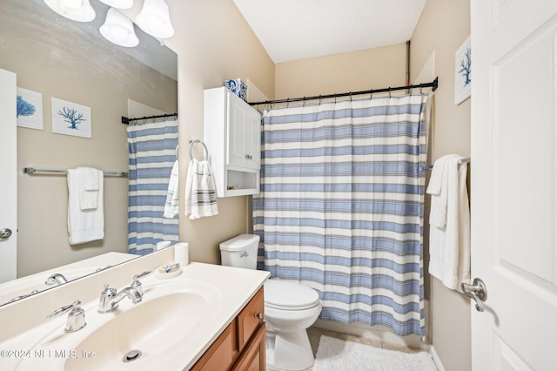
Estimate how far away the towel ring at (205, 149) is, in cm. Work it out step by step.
Endpoints: (192, 138), (192, 159)
Actual size ≈ 12.4 cm
Apparent size = 159 - 138 = 21 px
Focal length ≈ 220 px
Distance = focal length × actual size / apparent size = 220 × 12.4 / 21 = 129.9 cm
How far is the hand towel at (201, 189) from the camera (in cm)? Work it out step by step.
Endpoints: (194, 158), (200, 218)
Actual size ≈ 34.4 cm
Apparent size = √((200 - 194)² + (218 - 158)²) = 60 px
Distance = focal length × actual size / apparent size = 220 × 34.4 / 60 = 126.1 cm
